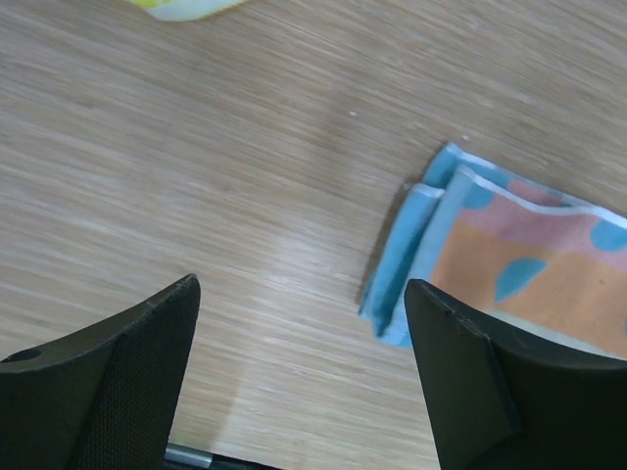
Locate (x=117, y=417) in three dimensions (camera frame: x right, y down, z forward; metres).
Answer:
(-0.041, 0.038, 0.080)

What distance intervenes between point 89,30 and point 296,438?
13.24 inches

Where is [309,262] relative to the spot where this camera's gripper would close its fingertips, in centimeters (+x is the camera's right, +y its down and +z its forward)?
(-0.1, 0.1, 13.6)

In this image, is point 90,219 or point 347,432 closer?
point 90,219

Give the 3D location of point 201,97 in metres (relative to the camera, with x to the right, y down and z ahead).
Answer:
(-0.074, -0.091, 0.249)

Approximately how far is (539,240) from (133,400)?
28.3 centimetres

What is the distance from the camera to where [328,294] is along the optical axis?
0.29 metres

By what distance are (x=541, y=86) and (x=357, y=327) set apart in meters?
0.22

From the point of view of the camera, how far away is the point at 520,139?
0.892ft

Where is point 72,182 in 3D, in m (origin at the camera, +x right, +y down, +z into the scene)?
(-0.163, -0.037, 0.257)

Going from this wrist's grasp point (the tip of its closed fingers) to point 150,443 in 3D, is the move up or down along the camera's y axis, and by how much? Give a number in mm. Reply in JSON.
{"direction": "down", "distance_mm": 34}

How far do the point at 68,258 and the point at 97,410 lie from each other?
0.24 metres

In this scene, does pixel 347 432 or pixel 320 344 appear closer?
pixel 320 344

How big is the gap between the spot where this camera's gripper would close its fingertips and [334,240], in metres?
0.14

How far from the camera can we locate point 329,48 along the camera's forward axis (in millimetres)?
247

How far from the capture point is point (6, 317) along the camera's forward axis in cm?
27.9

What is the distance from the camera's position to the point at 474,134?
0.881 ft

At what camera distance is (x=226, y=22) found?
23.8 centimetres

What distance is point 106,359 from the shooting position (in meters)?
0.07

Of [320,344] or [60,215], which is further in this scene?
[320,344]

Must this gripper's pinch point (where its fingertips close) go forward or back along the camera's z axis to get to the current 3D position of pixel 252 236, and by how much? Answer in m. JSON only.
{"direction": "forward", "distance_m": 0.127}

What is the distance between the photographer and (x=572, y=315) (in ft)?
0.98

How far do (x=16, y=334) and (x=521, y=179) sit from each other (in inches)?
15.36

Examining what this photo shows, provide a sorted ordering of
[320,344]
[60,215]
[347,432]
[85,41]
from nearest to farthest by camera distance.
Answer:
1. [85,41]
2. [60,215]
3. [320,344]
4. [347,432]

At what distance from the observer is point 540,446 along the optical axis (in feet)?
0.22

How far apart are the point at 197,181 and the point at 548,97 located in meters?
0.25

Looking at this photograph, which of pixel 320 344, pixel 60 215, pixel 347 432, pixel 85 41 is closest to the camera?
pixel 85 41
